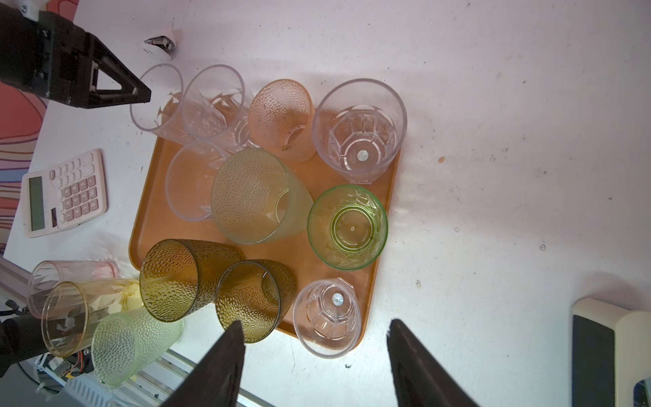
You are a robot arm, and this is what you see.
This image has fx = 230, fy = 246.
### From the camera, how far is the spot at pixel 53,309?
Around 0.285 metres.

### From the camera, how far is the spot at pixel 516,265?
Around 0.233 metres.

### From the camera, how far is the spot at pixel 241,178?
Around 0.227 metres.

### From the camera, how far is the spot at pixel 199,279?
Around 0.219 metres.

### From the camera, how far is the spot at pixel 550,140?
Around 0.239 metres.

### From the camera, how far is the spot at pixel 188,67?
Around 0.397 metres.

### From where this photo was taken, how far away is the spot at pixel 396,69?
Roughly 0.294 metres from the viewpoint.

